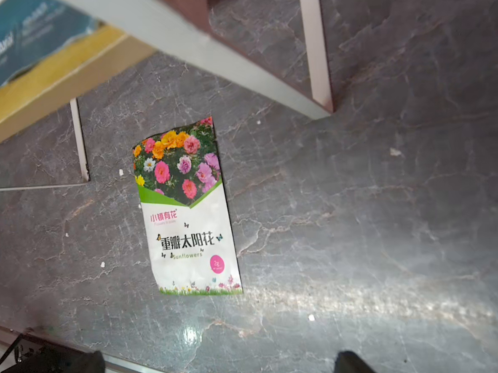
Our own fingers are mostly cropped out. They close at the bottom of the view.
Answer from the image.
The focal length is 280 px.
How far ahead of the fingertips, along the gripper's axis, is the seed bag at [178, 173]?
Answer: 19.3 cm
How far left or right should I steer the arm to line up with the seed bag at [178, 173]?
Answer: 3.7 cm to the left
